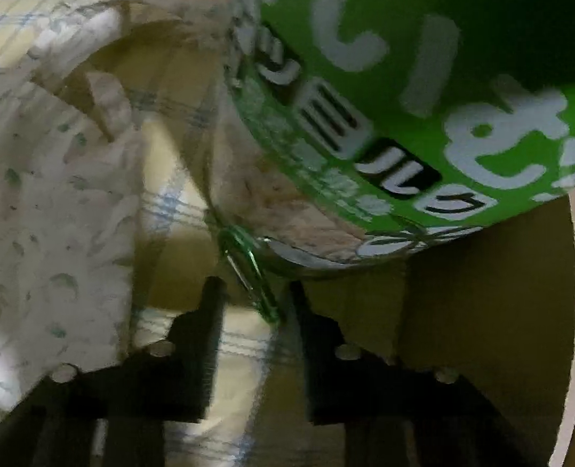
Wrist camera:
- Is it more than 40 millimeters from the camera to the surface at 175,459?
- yep
- Looking at this photo, what's the depth of the surface at 56,150?
- about 104 millimeters
- Quick sanity check: the surface at 482,308 more than 200 millimeters out from the camera?
- nope
- How far is it from the surface at 284,426 over to the surface at 175,459?
- about 45 millimeters
- Quick sanity check: the surface at 160,299 more than 200 millimeters out from the camera?
- nope
- If I'm looking through this camera, how far away is the surface at 284,426?
- about 116 millimeters
- So how far away from us is the surface at 281,253 in this picture?
- about 104 millimeters
